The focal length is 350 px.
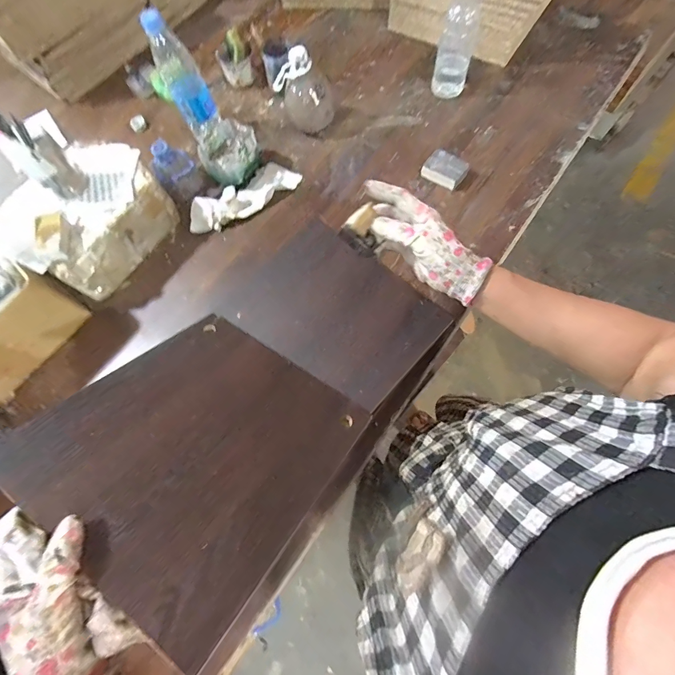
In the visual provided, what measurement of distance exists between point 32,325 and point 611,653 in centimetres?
72.0

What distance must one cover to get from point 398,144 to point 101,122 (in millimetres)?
658

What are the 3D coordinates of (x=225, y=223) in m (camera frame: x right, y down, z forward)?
(-0.204, -0.209, 0.646)

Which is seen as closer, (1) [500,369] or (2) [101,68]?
(2) [101,68]

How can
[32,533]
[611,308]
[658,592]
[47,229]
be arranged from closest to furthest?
[658,592]
[32,533]
[611,308]
[47,229]

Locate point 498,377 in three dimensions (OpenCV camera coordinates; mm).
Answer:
(589, 145, 1294)

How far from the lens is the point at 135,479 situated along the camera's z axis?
0.329 metres

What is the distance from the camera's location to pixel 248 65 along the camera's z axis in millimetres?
739

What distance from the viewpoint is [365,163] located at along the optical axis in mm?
698

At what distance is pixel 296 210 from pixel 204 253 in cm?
18.5

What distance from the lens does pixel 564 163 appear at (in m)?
0.656

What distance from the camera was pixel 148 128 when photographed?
75.7cm

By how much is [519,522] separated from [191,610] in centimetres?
24.6

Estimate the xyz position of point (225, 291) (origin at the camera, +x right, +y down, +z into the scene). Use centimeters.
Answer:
(-19.8, -8.2, 62.6)

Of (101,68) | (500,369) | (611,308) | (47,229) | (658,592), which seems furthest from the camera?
(500,369)

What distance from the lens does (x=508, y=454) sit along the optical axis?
0.814 ft

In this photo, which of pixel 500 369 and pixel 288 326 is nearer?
pixel 288 326

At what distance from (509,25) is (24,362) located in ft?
3.467

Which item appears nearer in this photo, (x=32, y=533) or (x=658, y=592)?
(x=658, y=592)

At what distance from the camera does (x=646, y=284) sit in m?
1.332

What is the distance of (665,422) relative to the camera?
19.2 centimetres

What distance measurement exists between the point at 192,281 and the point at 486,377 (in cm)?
109.5

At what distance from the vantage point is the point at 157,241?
65.2 centimetres
